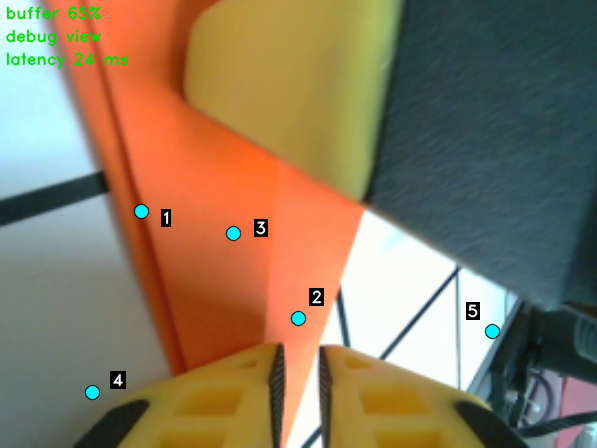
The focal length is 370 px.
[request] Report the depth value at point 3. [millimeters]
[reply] 85 millimeters
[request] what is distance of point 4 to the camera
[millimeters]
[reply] 69 millimeters
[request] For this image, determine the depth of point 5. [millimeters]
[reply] 277 millimeters
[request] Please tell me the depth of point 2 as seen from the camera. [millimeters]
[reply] 107 millimeters
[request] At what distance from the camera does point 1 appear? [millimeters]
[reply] 71 millimeters
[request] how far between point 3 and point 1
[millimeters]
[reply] 21 millimeters
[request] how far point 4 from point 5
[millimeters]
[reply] 284 millimeters
